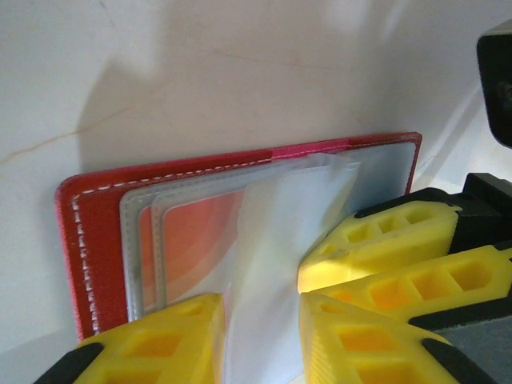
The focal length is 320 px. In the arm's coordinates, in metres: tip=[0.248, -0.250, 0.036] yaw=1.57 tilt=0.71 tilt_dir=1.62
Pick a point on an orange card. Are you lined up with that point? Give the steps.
Orange card: pixel (193, 241)
Spot straight below the gripper: (235, 286)
Gap right in the picture ≈ -0.014 m
Gap up in the picture ≈ 0.023 m
Picture right, in the arm's axes = (cos(yaw), sin(yaw)) = (cos(1.57), sin(1.57)) = (0.001, 1.000)
Picture up, in the arm's axes = (-sin(yaw), cos(yaw)) = (-1.000, 0.001)
Move = gap right × picture right + gap up × picture up = -0.014 × (0.001, 1.000) + 0.023 × (-1.000, 0.001) = (-0.023, -0.014) m
Target = tip + move = (0.248, -0.250) + (-0.023, -0.014) = (0.225, -0.264) m
Distance to move = √((-0.023)² + (-0.014)²) = 0.027 m
Lined up (within 0.02 m)? 0.027 ≥ 0.02, so no
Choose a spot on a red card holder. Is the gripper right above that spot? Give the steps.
Red card holder: pixel (84, 241)
Spot straight below the gripper: (235, 286)
Gap right in the picture ≈ -0.038 m
Gap up in the picture ≈ 0.033 m
Picture right, in the arm's axes = (cos(yaw), sin(yaw)) = (cos(1.57), sin(1.57)) = (0.001, 1.000)
Picture up, in the arm's axes = (-sin(yaw), cos(yaw)) = (-1.000, 0.001)
Move = gap right × picture right + gap up × picture up = -0.038 × (0.001, 1.000) + 0.033 × (-1.000, 0.001) = (-0.033, -0.038) m
Target = tip + move = (0.248, -0.250) + (-0.033, -0.038) = (0.215, -0.288) m
Distance to move = √((-0.033)² + (-0.038)²) = 0.050 m
Lined up (within 0.02 m)? 0.050 ≥ 0.02, so no
